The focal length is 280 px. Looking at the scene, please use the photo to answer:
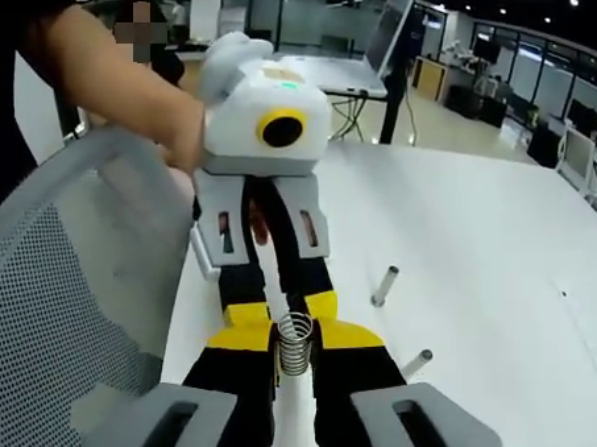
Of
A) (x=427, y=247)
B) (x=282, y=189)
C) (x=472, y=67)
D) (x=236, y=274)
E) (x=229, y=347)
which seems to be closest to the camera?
(x=229, y=347)

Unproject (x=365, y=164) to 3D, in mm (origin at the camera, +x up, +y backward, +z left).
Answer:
(120, -554, -139)

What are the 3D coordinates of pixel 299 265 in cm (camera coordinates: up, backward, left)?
(-2.5, -16.4, -0.1)

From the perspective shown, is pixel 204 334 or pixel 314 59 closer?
pixel 204 334

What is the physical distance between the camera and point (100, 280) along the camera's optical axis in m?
0.210

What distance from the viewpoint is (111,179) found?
243 millimetres

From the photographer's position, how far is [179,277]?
0.320 meters

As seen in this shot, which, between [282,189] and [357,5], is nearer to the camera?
[282,189]

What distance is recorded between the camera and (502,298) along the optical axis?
1.011 feet

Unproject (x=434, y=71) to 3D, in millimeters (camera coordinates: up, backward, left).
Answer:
(2768, -4243, -2603)

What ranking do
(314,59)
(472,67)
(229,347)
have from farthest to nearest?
(472,67) > (314,59) > (229,347)

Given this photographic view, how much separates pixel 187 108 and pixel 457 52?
6082 millimetres

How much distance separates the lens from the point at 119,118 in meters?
0.198

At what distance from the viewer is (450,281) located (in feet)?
1.088

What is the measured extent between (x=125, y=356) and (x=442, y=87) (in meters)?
5.510

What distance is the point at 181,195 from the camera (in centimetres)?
36.1

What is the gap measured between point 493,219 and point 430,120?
3786 mm

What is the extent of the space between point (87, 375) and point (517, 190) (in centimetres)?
87.5

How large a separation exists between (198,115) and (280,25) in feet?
18.860

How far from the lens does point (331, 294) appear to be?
0.534 ft

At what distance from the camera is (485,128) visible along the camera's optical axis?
387.9cm

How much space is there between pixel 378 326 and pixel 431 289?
96 millimetres

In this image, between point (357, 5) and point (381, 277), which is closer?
point (381, 277)
